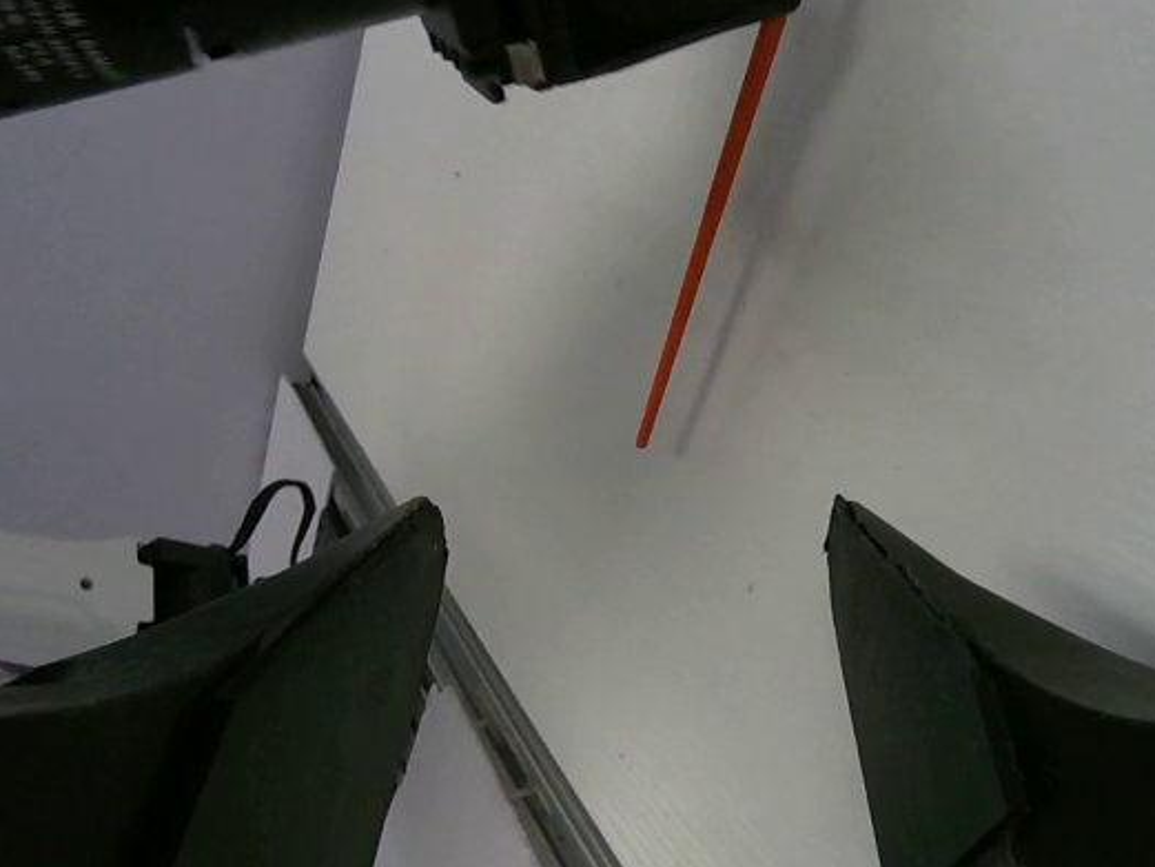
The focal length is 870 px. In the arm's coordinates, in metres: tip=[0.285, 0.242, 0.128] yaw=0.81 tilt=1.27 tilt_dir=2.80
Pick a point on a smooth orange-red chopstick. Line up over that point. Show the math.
Smooth orange-red chopstick: at (739, 131)
Spot straight below the gripper: (1009, 539)
Error right in the picture ≈ -0.071 m
Error up in the picture ≈ 0.133 m
Picture right, in the arm's axes = (cos(yaw), sin(yaw)) = (cos(0.81), sin(0.81)) = (0.689, 0.724)
Picture up, in the arm's axes = (-sin(yaw), cos(yaw)) = (-0.724, 0.689)
Move = error right × picture right + error up × picture up = -0.071 × (0.689, 0.724) + 0.133 × (-0.724, 0.689) = (-0.145, 0.040) m
Target = tip + move = (0.285, 0.242) + (-0.145, 0.040) = (0.140, 0.282) m
Distance to move = √((-0.145)² + 0.040²) = 0.150 m
Already lined up (within 0.02 m)? 0.150 ≥ 0.02, so no
